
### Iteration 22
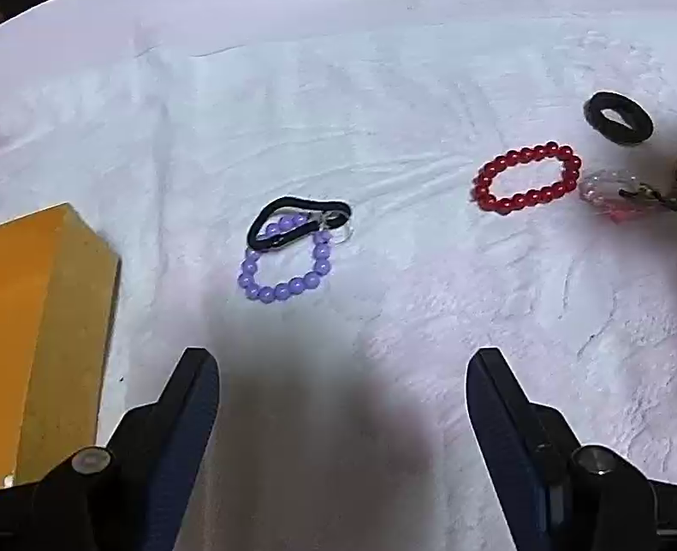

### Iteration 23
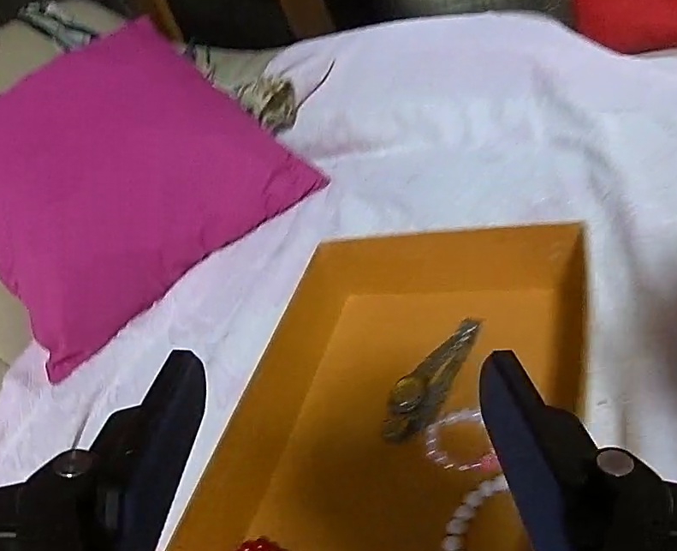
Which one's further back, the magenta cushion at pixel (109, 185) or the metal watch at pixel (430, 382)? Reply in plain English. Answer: I think the magenta cushion.
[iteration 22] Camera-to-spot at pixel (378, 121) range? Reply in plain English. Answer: Depth: 37.0 cm.
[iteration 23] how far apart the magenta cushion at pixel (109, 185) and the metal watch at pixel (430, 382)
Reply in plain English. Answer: The distance is about 40.5 cm.
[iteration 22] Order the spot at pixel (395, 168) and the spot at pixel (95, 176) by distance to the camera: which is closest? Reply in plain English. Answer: the spot at pixel (395, 168)
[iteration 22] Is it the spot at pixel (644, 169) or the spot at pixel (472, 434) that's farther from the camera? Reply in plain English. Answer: Farther: the spot at pixel (644, 169)
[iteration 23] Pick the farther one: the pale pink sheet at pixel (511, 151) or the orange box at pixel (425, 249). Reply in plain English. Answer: The pale pink sheet is the more distant one.
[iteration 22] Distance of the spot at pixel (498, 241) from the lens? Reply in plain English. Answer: It's about 28.5 cm away.
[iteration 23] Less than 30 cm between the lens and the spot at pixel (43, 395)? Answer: no
